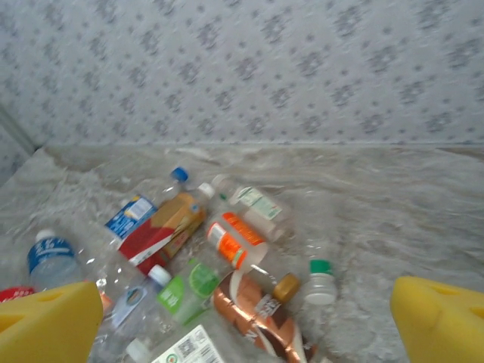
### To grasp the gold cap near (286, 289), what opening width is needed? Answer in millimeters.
37 mm.

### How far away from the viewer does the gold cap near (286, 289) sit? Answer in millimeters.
378 mm.

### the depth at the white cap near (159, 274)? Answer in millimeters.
425 mm.

